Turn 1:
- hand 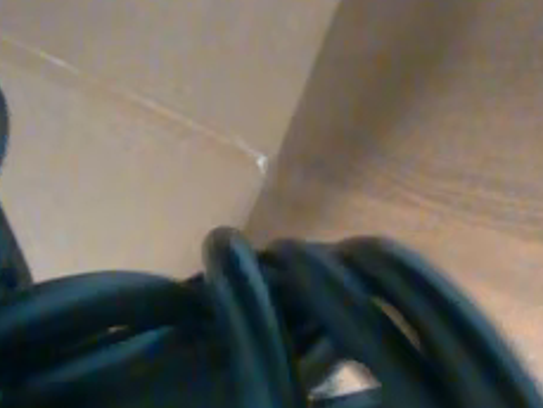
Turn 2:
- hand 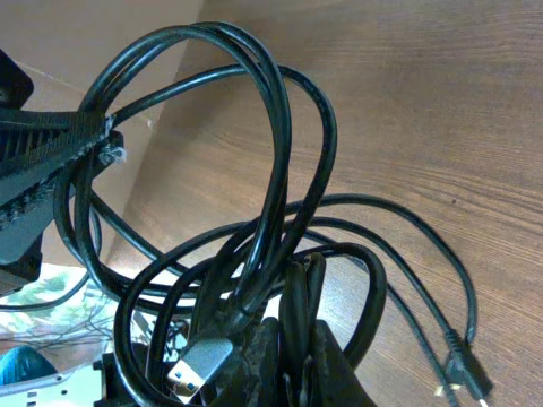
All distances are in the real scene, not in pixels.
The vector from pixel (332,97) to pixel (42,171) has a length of 438 millimetres.
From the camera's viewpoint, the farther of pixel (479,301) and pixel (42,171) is pixel (479,301).
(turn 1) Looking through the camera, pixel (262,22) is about 1015 millimetres away.
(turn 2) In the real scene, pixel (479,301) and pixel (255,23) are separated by 662 millimetres, point to point.
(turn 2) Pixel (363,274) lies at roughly 424 millimetres from the camera.
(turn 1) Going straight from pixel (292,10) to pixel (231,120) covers 169 millimetres.
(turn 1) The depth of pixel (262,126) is 1033 millimetres.
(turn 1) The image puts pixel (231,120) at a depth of 1016 millimetres.
